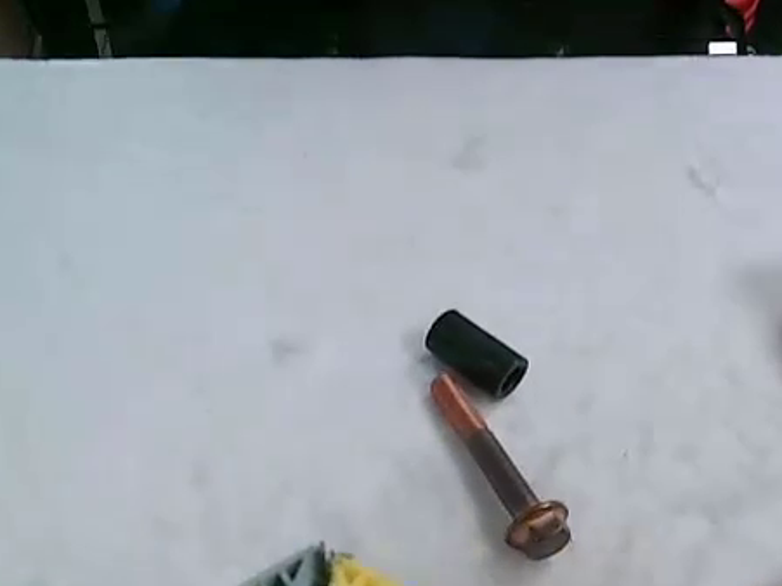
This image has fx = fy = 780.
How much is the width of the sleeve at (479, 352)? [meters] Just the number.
0.019
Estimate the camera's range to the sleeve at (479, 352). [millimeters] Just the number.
291
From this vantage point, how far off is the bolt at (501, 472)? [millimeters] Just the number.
262
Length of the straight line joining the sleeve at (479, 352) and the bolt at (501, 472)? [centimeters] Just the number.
5.1
